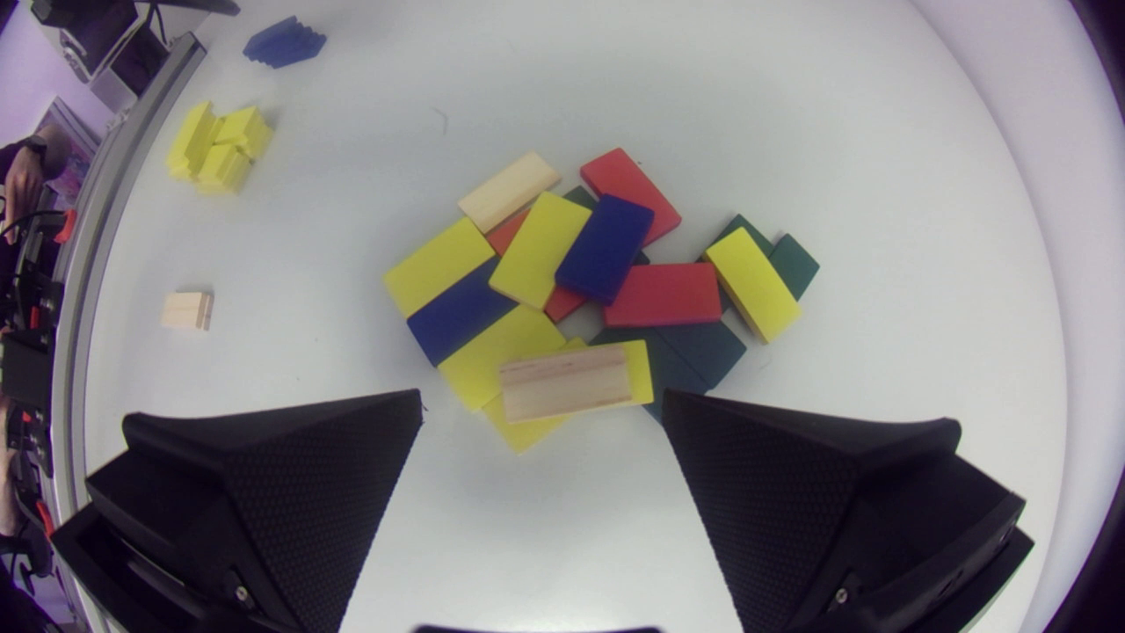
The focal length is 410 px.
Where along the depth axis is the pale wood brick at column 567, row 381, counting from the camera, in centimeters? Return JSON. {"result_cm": 12.4}
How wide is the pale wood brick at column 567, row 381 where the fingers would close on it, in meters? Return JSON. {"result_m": 0.019}
